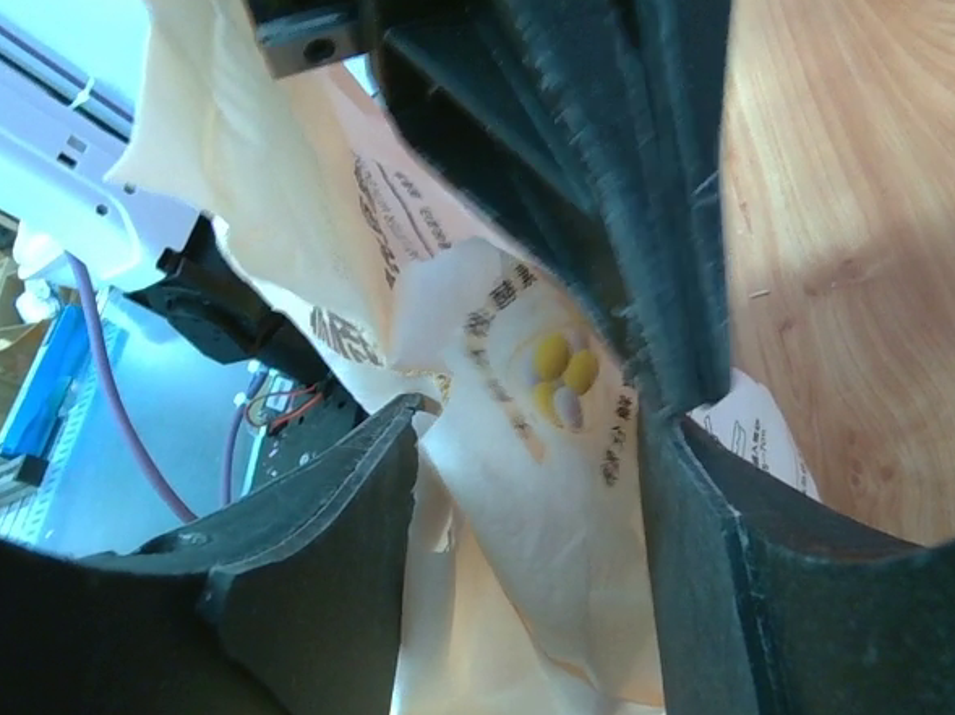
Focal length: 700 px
### Is the bag at (417, 299) less than 10 millimetres from the gripper's fingertips?
no

